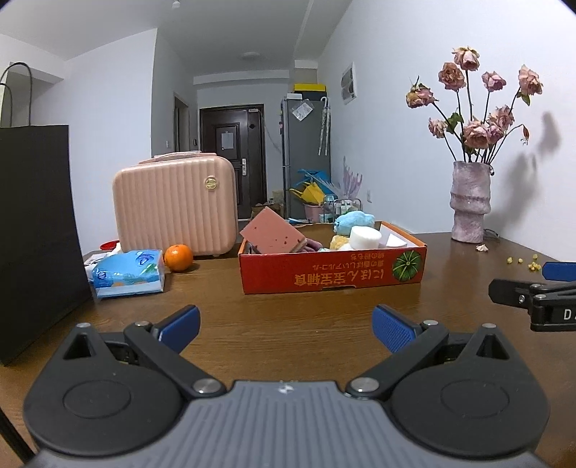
camera depth of the spot at pixel (x=202, y=174) (m): 0.58
camera depth of the spot at pixel (x=129, y=64) (m): 2.19
point-to-point distance the spot at pixel (x=212, y=127)–the spot at pixel (x=202, y=174) (m): 4.55
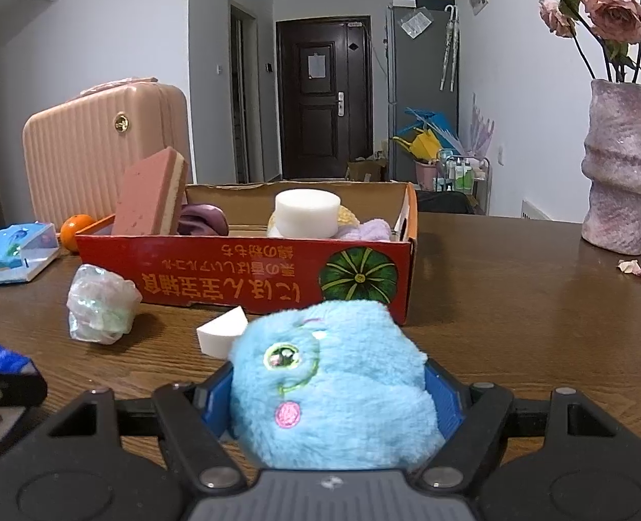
camera depth of the spot at pixel (x=28, y=218) (m): 3.18
camera depth of the spot at pixel (x=350, y=87) (m): 4.40
point-to-point distance the spot at pixel (x=220, y=110)–the spot at pixel (x=414, y=210) (m): 3.20
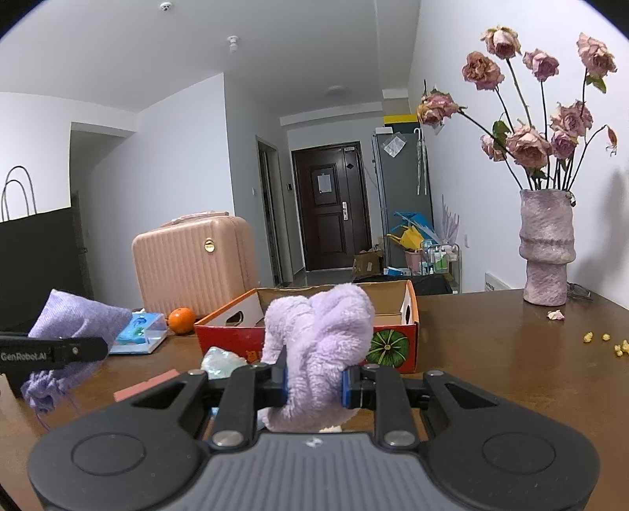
camera depth of the spot at pixel (x=126, y=125) (m): 2.67
camera depth of the spot at pixel (x=173, y=260) (m): 0.64
point-to-point distance the spot at pixel (x=236, y=419)–the spot at pixel (x=305, y=211) (m): 5.05
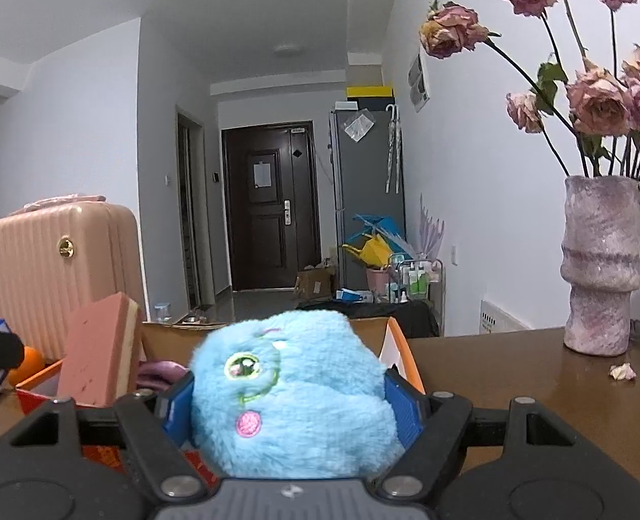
camera depth of the spot at pixel (x=353, y=413) (m): 0.11
camera depth of the spot at pixel (x=41, y=30) (m): 2.02
point-to-point distance the spot at pixel (x=353, y=413)–the spot at pixel (x=505, y=474) (m): 0.06
